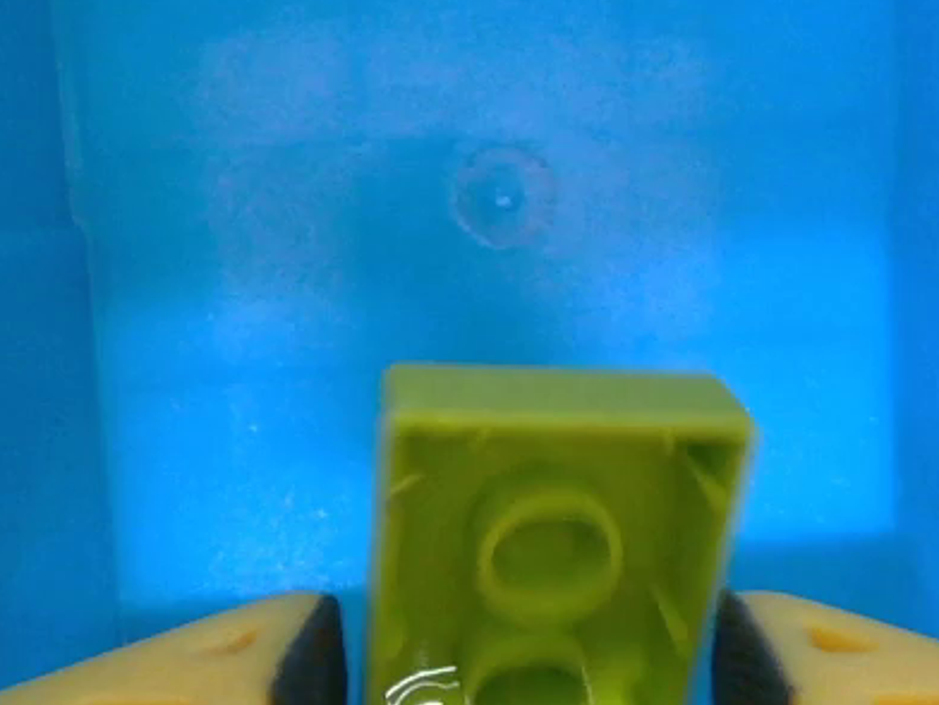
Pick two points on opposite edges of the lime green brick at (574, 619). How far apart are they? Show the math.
Actual size ≈ 3.2 cm
Endpoints: (372, 606), (704, 628)
Size in pixels = √((704 - 372)² + (628 - 606)²) = 333 px
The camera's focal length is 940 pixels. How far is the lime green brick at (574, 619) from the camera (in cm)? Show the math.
Depth = focal length · actual size / size in pixels = 940 · 3.2 / 333 = 9.0 cm
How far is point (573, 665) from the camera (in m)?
0.091
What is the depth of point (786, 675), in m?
0.071
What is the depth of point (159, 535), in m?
0.142
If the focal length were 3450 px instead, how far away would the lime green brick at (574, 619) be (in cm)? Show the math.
Depth = focal length · actual size / size in pixels = 3450 · 3.2 / 333 = 33.2 cm
